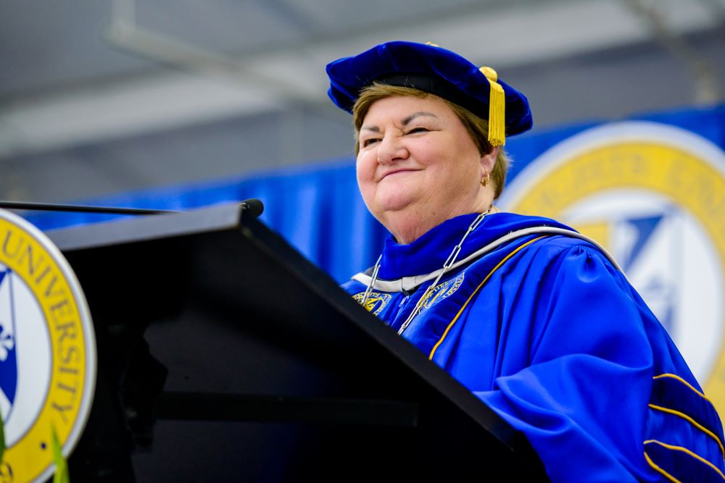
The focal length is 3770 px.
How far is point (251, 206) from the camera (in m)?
5.194
